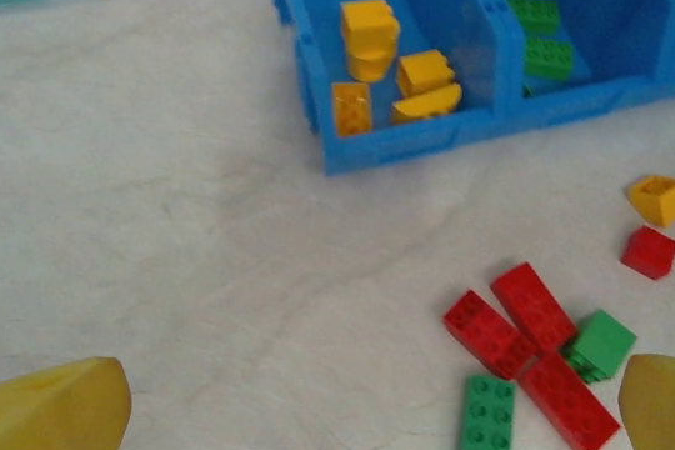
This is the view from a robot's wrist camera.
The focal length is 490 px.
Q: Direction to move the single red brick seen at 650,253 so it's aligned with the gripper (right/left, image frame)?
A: left
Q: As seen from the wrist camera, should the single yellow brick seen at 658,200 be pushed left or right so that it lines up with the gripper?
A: left
